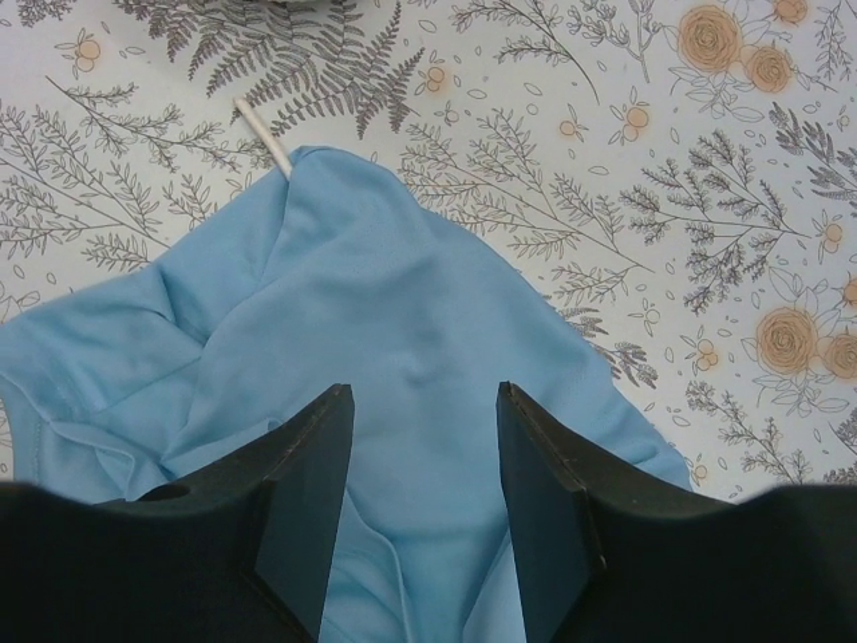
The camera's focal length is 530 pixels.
Robot self-check: advance 6 centimetres in gripper direction; still short of the blue cloth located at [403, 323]?
Yes
How far left or right of the fingertips is the blue cloth?
1.2 centimetres to the left
What's the forward offset of the thin white stick from the fingertips along the tool axis?
16.4 centimetres
How far should the hand move laterally to line up with the thin white stick?
8.4 centimetres to the left
